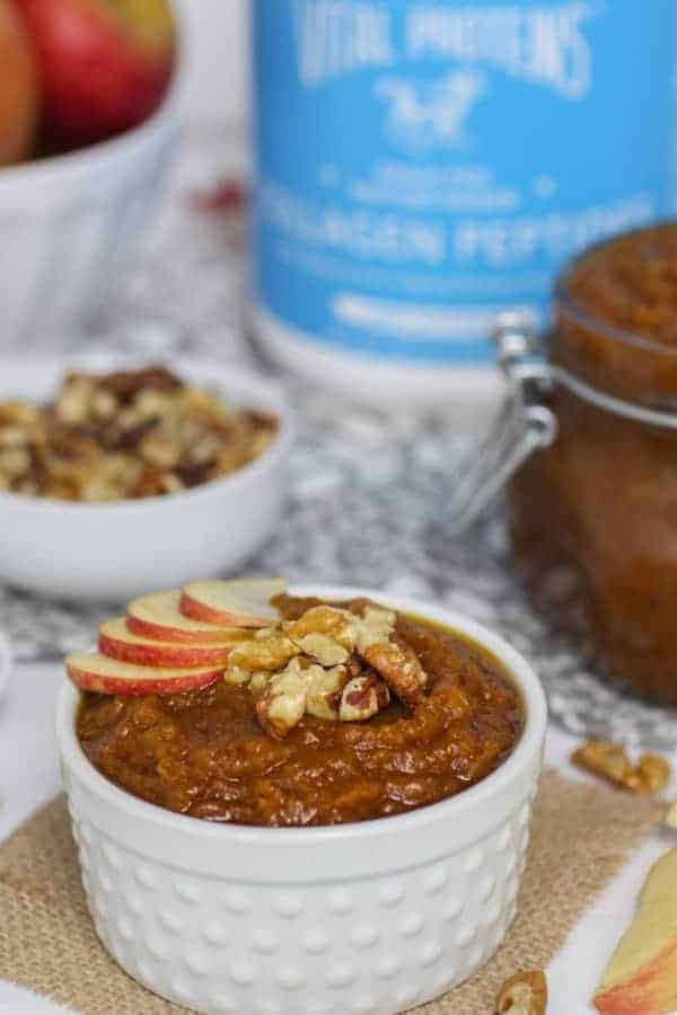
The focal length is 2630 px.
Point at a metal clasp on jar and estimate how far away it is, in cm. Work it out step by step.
Pixel: (507, 423)
Endpoints: (459, 531), (529, 315)
Size in the image = √((529 − 459)² + (531 − 315)²) = 227 px
Actual size ≈ 5.1 cm
Depth = focal length × actual size / size in the image = 2630 × 5.1 / 227 = 59.1 cm
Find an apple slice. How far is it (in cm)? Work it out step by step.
Pixel: (135, 677)
Endpoints: (67, 671), (216, 681)
Size in the image = √((216 − 67)² + (681 − 671)²) = 149 px
Actual size ≈ 2.8 cm
Depth = focal length × actual size / size in the image = 2630 × 2.8 / 149 = 49.4 cm
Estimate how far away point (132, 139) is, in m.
0.72
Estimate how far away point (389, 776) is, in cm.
46.9
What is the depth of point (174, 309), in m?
0.83
